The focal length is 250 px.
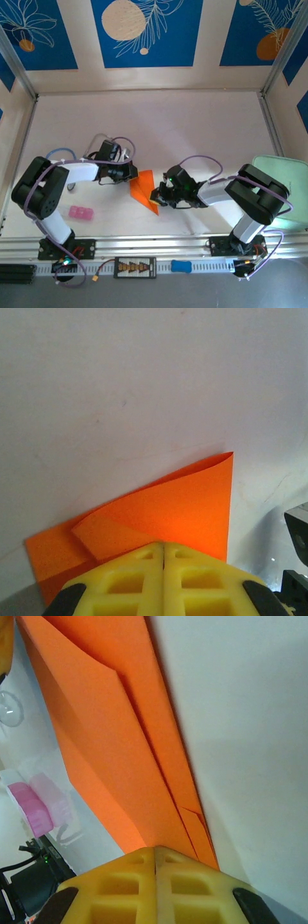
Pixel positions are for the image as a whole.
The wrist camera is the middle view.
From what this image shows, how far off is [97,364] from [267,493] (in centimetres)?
15.2

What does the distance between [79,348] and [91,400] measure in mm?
14

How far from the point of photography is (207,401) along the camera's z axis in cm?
11.1

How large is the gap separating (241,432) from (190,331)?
6.3cm

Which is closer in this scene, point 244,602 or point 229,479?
point 244,602

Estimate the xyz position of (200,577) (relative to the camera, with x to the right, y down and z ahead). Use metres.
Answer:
(0.013, 0.033, 0.071)

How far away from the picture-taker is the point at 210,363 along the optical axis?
10.6cm

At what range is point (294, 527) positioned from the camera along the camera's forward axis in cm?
17.1

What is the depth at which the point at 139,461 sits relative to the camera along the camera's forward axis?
0.304 ft

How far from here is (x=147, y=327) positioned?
82mm

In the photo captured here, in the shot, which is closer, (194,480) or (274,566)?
(194,480)

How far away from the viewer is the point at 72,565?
0.265ft

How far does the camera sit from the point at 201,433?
0.113m

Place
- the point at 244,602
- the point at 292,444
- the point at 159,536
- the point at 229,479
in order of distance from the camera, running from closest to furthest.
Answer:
the point at 244,602 < the point at 159,536 < the point at 229,479 < the point at 292,444

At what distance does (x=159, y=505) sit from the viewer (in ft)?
0.329

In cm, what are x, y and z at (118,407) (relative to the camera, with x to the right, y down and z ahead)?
(-1.1, -1.8, 8.2)

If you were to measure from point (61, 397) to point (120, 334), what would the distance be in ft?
0.088
